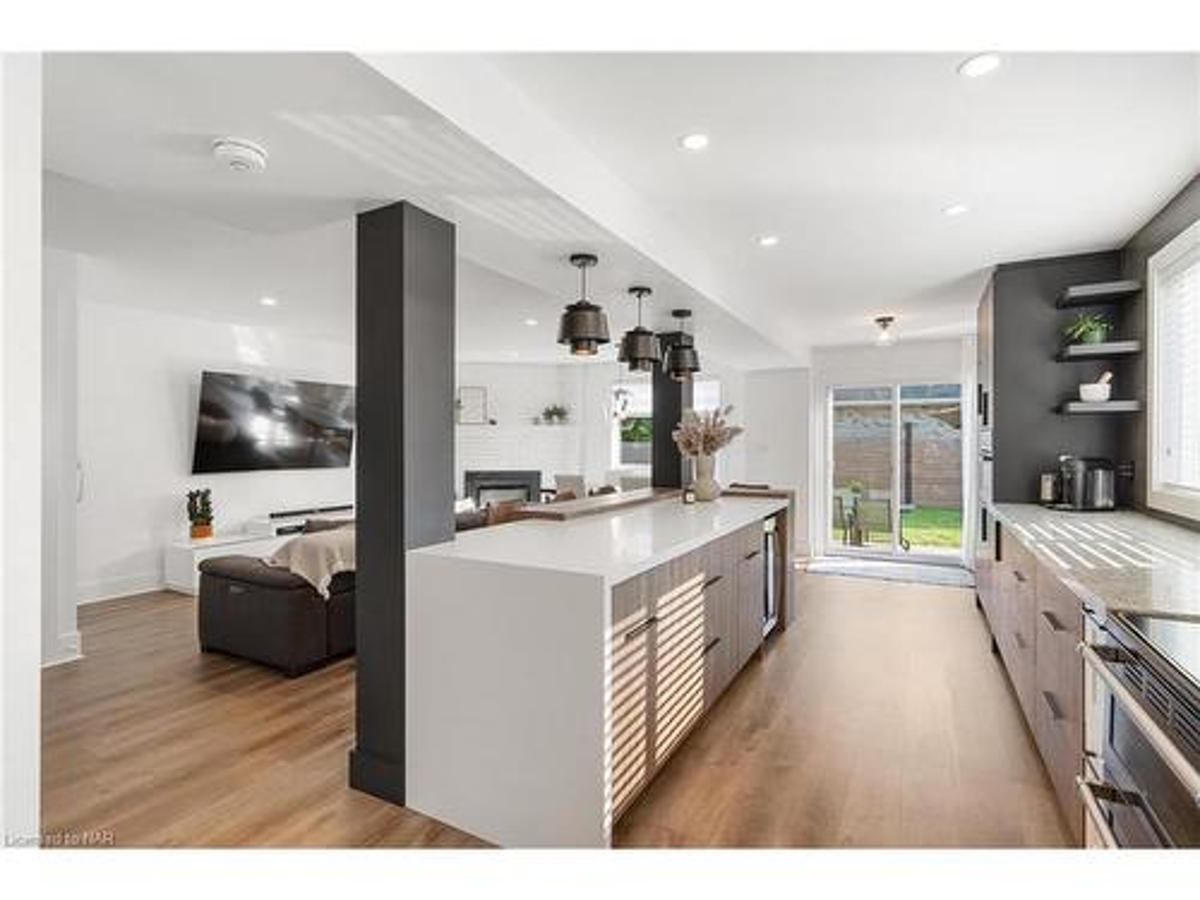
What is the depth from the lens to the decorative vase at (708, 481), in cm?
405.5
